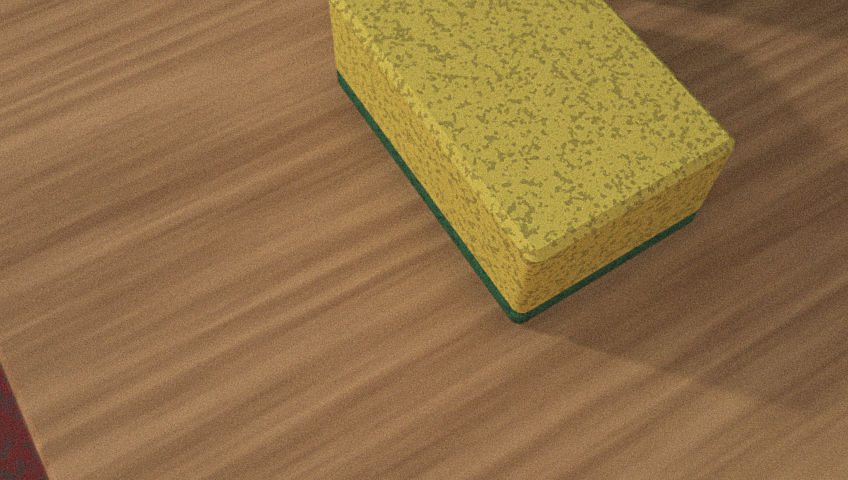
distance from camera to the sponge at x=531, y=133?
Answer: 21.4 centimeters
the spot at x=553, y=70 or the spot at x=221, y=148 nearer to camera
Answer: the spot at x=553, y=70
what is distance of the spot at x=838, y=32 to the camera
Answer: 27.9 centimeters
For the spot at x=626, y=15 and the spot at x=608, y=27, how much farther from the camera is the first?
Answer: 5.1 centimeters
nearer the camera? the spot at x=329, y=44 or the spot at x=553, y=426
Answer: the spot at x=553, y=426
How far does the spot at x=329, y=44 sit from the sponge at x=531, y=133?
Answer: 8.6 centimeters
